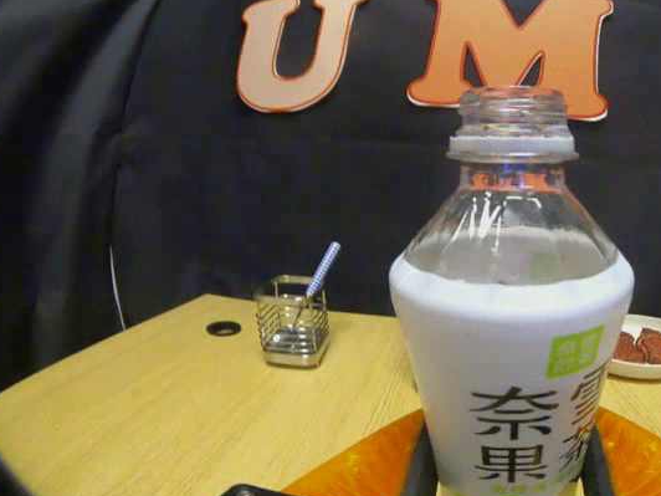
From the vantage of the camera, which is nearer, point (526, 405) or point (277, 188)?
point (526, 405)

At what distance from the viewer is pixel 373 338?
1.712 feet

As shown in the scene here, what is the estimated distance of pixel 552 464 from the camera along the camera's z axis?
85 millimetres

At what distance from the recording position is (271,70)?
2.172ft

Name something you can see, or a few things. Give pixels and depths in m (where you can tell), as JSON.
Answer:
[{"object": "wire holder", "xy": [292, 321]}, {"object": "table", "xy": [177, 410]}, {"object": "bottle", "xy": [510, 348], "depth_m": 0.072}]

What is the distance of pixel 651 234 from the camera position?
19.08 inches

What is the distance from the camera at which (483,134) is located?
0.266ft

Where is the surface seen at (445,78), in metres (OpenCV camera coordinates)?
(0.153, -0.295, 0.554)

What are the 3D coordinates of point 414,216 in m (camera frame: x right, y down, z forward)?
(0.126, -0.054, 0.608)

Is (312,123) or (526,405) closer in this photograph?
(526,405)

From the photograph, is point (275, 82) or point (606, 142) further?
point (275, 82)

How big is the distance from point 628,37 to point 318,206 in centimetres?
60.7

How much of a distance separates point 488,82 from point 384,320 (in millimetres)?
433

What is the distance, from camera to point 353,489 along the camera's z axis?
0.095 m

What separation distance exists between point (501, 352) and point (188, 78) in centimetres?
84.3

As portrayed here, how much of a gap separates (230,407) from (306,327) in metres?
0.145

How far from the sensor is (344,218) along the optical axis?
25.52 inches

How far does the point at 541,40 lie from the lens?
1.626 feet
